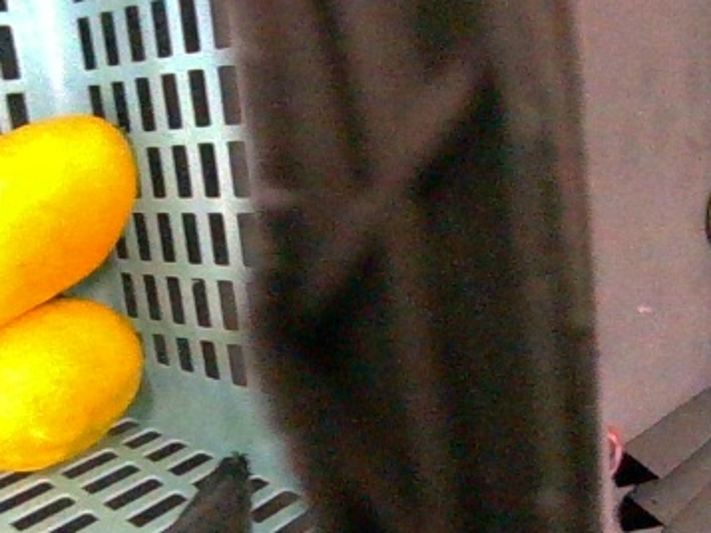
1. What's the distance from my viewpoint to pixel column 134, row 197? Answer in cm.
30.1 cm.
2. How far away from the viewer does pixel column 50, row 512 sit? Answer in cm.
26.2 cm.
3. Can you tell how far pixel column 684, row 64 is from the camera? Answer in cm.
96.6 cm.
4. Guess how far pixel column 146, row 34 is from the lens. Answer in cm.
27.4 cm.
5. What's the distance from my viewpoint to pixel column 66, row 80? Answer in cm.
30.8 cm.
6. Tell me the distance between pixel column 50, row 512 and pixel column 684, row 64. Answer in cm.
91.0 cm.
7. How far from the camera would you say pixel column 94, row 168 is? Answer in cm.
28.5 cm.
